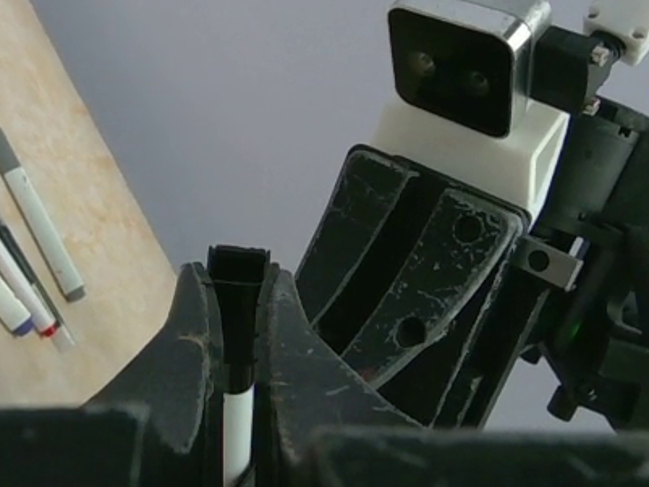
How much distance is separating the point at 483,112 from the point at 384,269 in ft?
0.185

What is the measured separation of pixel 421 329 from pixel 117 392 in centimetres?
12.7

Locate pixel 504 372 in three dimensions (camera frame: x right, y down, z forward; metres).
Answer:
(0.054, 0.039, 0.226)

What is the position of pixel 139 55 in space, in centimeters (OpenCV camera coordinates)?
(-18.4, -18.7, 67.0)

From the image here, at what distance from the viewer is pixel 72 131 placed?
1.805 feet

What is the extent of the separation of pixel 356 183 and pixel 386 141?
0.030 metres

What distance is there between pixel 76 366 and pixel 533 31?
0.318 meters

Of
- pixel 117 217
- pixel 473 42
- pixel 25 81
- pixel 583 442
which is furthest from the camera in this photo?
pixel 117 217

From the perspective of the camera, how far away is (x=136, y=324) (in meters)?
0.497

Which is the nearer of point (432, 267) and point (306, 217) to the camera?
point (432, 267)

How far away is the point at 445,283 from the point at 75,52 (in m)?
0.593

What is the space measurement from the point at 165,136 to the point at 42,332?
1.092ft

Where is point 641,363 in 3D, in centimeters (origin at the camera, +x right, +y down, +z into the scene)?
(11.6, 4.4, 27.7)

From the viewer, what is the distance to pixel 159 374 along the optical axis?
0.086 meters

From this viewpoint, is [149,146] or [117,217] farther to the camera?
[149,146]

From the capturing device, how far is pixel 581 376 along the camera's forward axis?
28.8cm

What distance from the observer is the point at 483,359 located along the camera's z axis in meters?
0.226

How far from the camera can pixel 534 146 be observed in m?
0.218

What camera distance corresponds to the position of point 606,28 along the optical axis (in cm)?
20.3

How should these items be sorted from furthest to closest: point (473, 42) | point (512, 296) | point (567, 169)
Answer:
point (567, 169)
point (512, 296)
point (473, 42)

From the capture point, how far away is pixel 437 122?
0.228m

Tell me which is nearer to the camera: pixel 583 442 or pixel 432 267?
pixel 583 442

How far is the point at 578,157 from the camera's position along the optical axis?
272 millimetres
